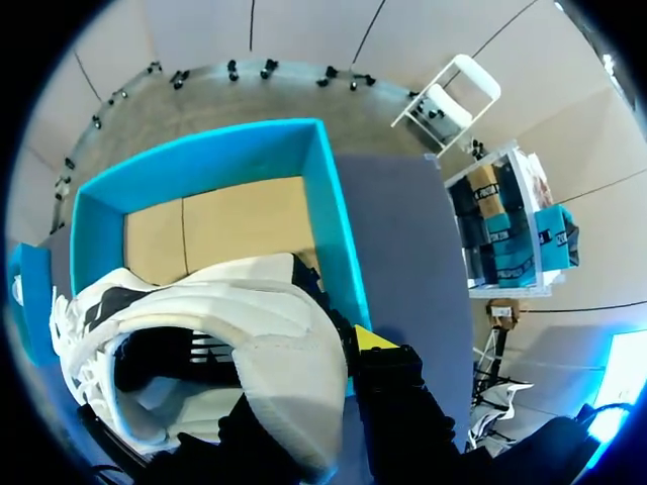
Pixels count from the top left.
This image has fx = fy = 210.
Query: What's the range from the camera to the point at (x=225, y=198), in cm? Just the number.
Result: 30.1
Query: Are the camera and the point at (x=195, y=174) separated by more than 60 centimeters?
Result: No
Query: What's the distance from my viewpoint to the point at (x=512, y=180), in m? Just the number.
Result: 0.831
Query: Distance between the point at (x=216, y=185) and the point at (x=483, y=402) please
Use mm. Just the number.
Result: 1562
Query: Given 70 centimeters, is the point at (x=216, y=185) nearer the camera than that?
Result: Yes
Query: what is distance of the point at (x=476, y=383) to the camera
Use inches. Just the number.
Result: 48.5
